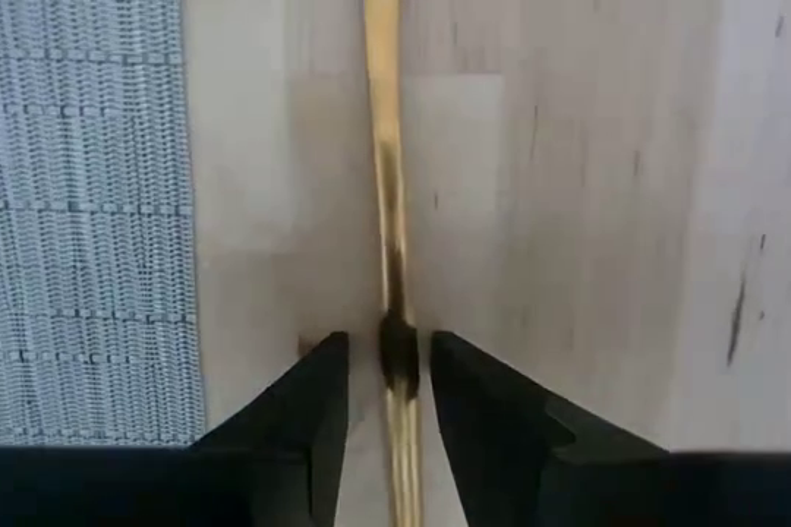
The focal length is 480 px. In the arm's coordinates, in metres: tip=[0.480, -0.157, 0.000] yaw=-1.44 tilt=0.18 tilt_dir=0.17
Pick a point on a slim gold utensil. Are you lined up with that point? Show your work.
Slim gold utensil: pixel (385, 220)
Going straight down, the gripper lands at: (388, 347)
Offset right in the image ≈ -0.001 m
Offset up in the image ≈ 0.029 m
Image right, in the arm's axes = (cos(yaw), sin(yaw)) = (cos(-1.44), sin(-1.44)) = (0.130, -0.991)
Image up, in the arm's axes = (-sin(yaw), cos(yaw)) = (0.991, 0.130)
Move = offset right · image right + offset up · image up = -0.001 · (0.130, -0.991) + 0.029 · (0.991, 0.130) = (0.029, 0.005) m
Target = tip + move = (0.480, -0.157) + (0.029, 0.005) = (0.509, -0.152) m
Length of the move = √(0.029² + 0.005²) = 0.029 m
Lined up (within 0.02 m)? 0.029 ≥ 0.02, so no
